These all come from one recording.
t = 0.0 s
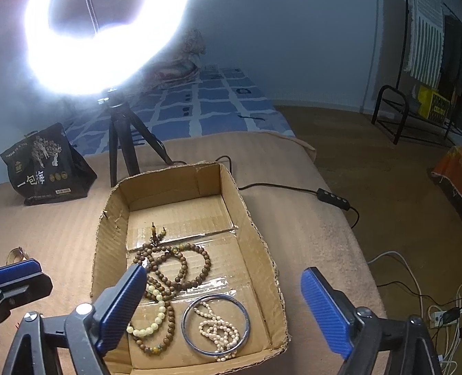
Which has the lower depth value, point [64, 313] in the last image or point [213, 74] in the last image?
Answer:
point [64, 313] in the last image
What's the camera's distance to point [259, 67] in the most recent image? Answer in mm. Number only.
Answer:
1412
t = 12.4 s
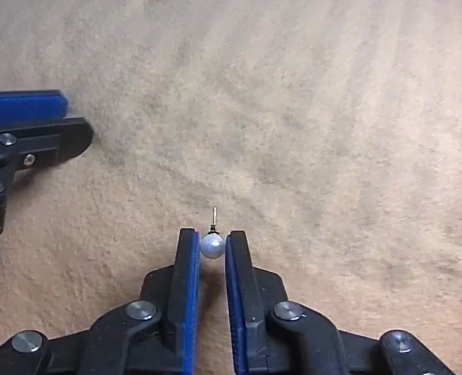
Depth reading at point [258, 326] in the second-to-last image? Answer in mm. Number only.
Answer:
188
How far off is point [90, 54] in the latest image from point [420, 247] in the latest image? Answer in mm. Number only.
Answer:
189
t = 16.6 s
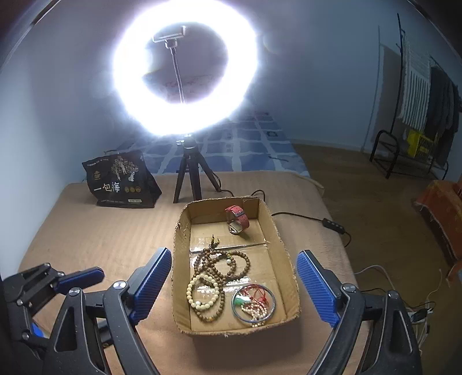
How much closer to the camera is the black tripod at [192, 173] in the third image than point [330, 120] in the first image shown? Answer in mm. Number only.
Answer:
1070
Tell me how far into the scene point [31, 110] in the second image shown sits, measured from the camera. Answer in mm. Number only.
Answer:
147
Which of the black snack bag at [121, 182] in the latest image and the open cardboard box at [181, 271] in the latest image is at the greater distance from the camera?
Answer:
black snack bag
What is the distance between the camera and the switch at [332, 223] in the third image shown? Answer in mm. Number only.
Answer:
393
